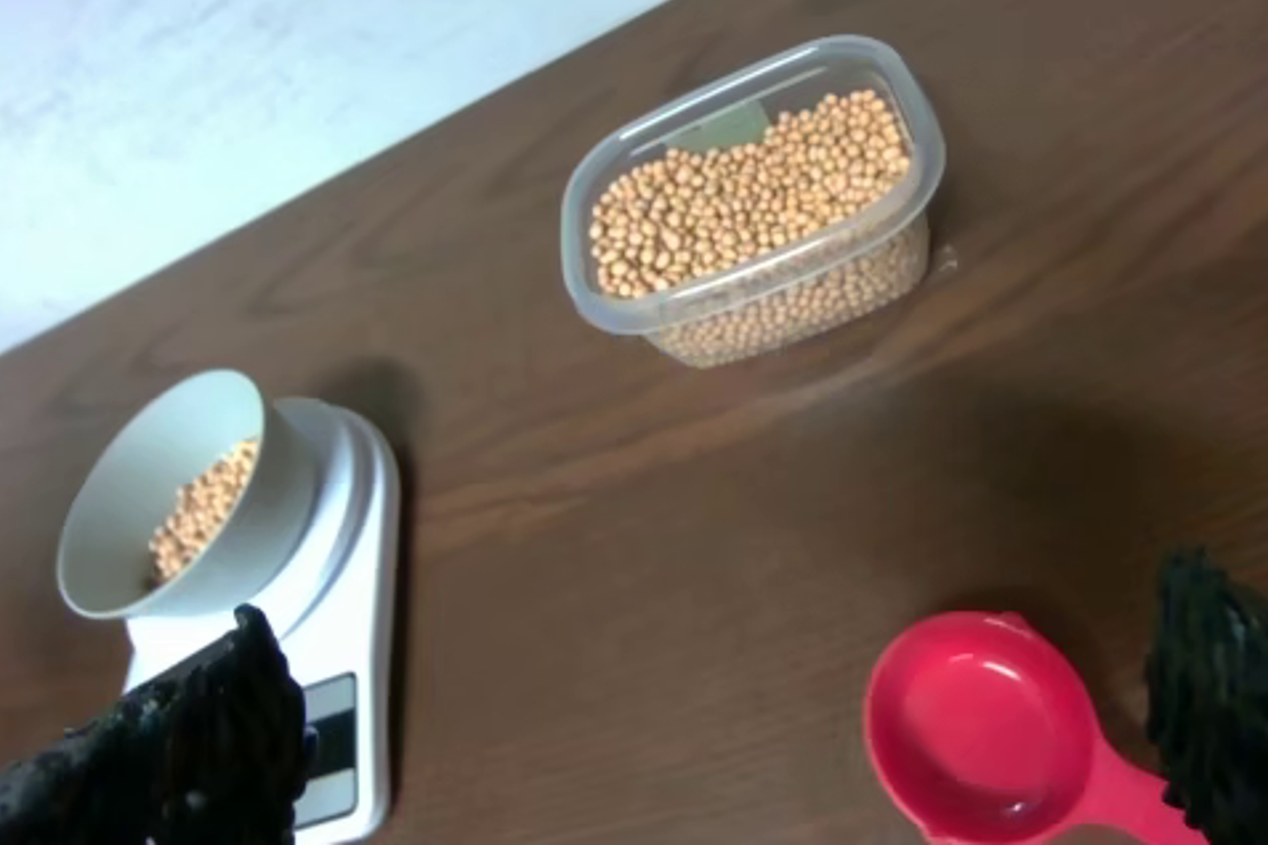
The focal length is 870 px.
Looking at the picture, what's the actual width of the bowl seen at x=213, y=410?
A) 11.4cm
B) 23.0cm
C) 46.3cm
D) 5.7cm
A

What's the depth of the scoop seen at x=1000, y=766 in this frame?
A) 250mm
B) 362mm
A

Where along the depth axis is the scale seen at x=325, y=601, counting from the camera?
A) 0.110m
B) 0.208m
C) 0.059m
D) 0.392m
D

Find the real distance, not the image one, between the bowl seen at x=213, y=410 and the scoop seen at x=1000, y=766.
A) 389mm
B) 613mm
A

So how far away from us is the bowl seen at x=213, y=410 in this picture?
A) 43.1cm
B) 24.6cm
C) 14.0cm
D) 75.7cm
A

